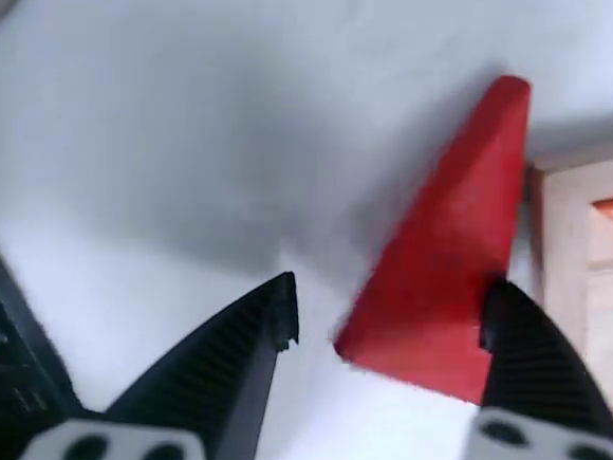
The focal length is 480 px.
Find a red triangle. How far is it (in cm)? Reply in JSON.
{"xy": [412, 328], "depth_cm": 12.2}
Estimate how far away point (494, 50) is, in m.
0.095
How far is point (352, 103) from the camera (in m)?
0.101
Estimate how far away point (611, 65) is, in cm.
9.6
